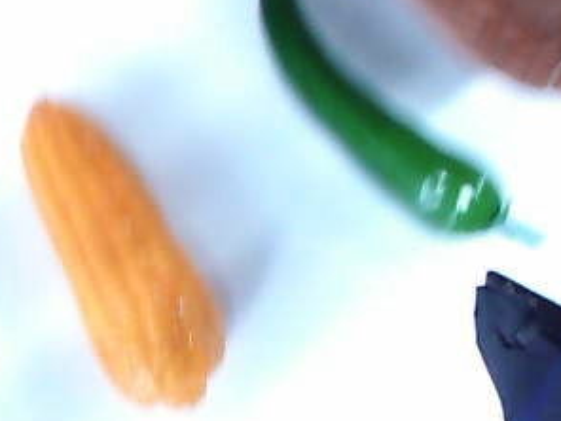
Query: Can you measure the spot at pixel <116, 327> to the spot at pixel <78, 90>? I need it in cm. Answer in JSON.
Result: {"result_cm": 12.3}
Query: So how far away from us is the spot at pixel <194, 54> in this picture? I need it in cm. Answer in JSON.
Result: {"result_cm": 37.7}
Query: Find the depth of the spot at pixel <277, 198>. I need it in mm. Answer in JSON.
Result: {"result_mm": 367}
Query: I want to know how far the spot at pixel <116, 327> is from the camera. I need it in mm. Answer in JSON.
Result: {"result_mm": 305}
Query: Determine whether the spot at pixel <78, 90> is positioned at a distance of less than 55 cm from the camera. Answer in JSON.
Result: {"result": true}
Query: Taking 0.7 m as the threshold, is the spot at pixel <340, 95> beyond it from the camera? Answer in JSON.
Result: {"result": false}
